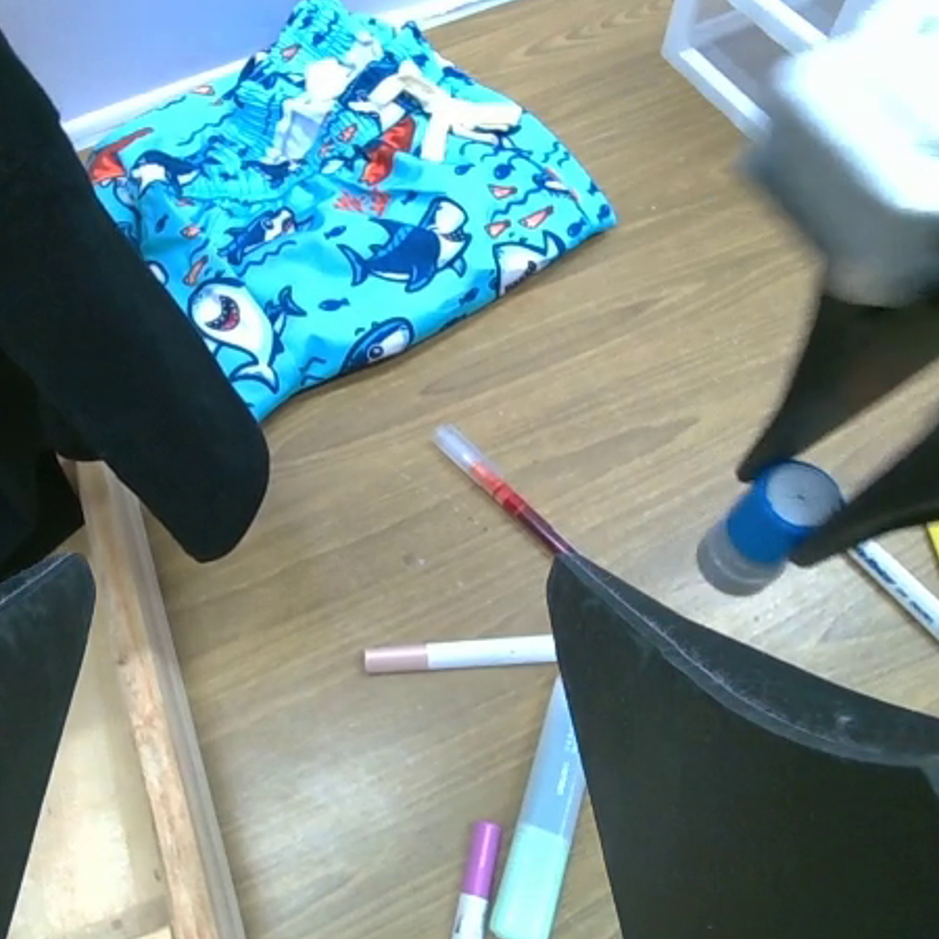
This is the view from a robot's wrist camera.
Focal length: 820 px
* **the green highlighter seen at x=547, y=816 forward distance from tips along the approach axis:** 2.9 cm
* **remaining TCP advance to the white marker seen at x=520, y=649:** 10.5 cm
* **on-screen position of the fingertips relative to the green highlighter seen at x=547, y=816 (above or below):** Above
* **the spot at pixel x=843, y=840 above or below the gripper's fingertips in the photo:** Below
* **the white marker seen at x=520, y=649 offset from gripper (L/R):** Right by 8.7 cm
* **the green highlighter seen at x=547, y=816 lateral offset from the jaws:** Right by 9.0 cm
